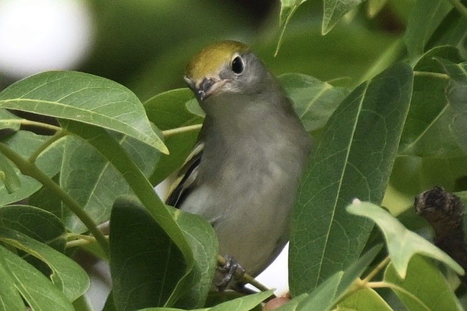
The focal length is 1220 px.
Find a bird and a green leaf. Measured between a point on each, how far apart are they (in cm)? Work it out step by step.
Bird: at (242, 158), depth: about 41.0 cm
Green leaf: at (346, 177), depth: about 30.8 cm
Difference across the image: about 2.6 cm
Depth difference = 41.0 - 30.8 = 10.2 cm
Straight-line distance = sqrt(difference across the image^2 + depth difference^2) = sqrt(2.6^2 + 10.2^2) = 10.5 cm
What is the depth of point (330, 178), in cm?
30.7
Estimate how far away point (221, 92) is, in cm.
41.1
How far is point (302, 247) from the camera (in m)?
0.304
